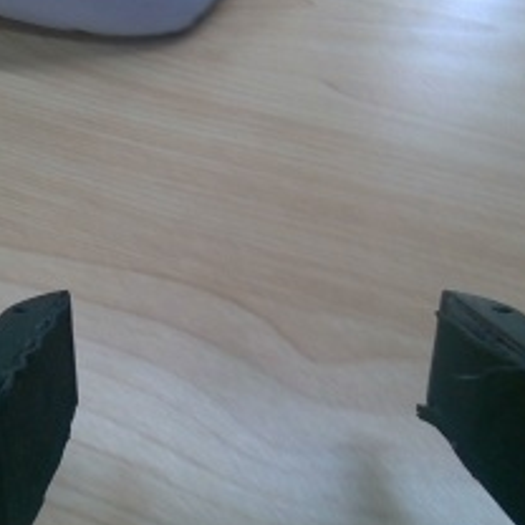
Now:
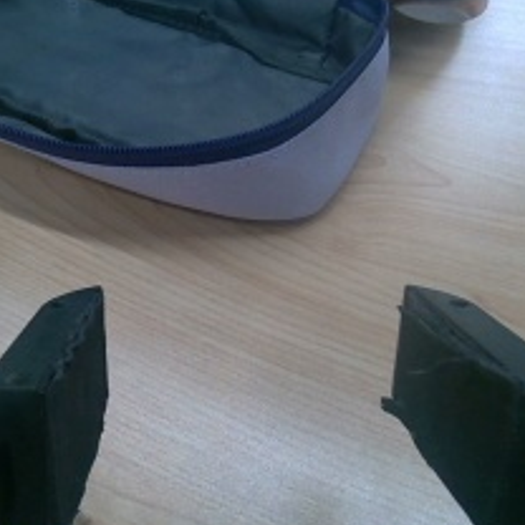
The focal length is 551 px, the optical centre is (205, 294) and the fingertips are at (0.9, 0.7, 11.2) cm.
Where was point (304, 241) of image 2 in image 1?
[183, 56]
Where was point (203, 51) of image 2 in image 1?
out of view
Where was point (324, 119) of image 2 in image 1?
out of view
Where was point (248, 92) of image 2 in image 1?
out of view
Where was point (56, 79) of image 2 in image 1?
out of view
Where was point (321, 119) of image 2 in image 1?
out of view
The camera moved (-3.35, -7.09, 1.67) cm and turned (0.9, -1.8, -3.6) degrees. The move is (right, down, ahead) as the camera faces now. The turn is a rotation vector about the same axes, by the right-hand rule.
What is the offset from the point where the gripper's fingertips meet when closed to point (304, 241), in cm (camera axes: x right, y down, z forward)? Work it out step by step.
Match in image 1: (183, 56)
Lens distortion: small
Corrected for the turn = (183, 56) rotated by (-0.9, 1.8, 3.6) degrees = (215, 66)
Shift in y = 66 - 241 = -175 px
Pixels from centre = 66 - 294 = -228 px
Depth = (focal length * move down - pixels from centre * move ahead) / shift = (551 * (-7.09) - (-228) * 1.67) / (-175) = (-3906.59 - (-380.76)) / (-175) = -3525.83 / (-175) = 20.1 cm
Right of the camera = (x - centre x) * depth / focal length = (304 - 205) * 20.1 / 551 = 3.6 cm
Down from the camera = (y - centre y) * depth / focal length = (241 - 294) * 20.1 / 551 = -1.9 cm
From the fingertips = (right, down, depth) - fingertips = (3.6, -1.9, 20.1) - (0.9, 0.7, 11.2) = (2.7, -2.6, 8.9) cm
Between the fingers? no
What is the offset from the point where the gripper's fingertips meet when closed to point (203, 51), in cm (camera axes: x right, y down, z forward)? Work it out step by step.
Match in image 1: out of view, so can't triangulate
Estimated depth ~ 25.1 cm
Right of the camera = (x - centre x) * depth / focal length = (203 - 205) * 25.1 / 551 = -0.1 cm
Down from the camera = (y - centre y) * depth / focal length = (51 - 294) * 25.1 / 551 = -11.1 cm
From the fingertips = (right, down, depth) - fingertips = (-0.1, -11.1, 25.1) - (0.9, 0.7, 11.2) = (-1.0, -11.8, 13.9) cm
Between the fingers? no
